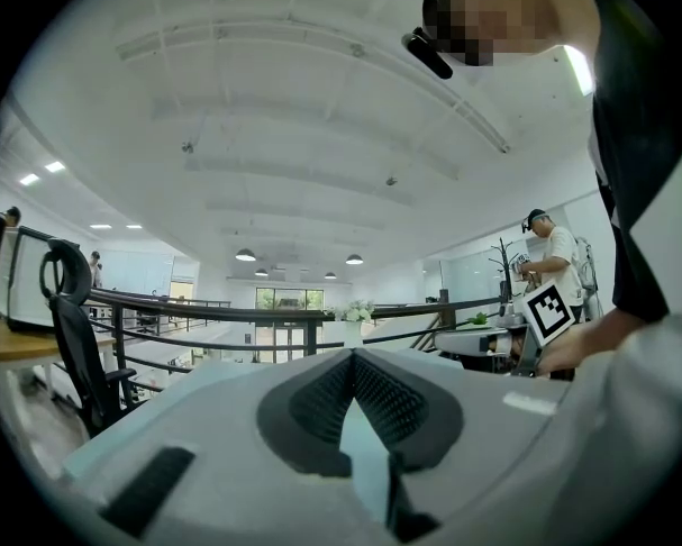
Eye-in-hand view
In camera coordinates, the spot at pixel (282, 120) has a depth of one hundred ninety-nine centimetres.
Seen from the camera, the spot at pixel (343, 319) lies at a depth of seventy-three centimetres.
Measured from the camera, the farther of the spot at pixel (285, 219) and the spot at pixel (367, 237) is the spot at pixel (367, 237).
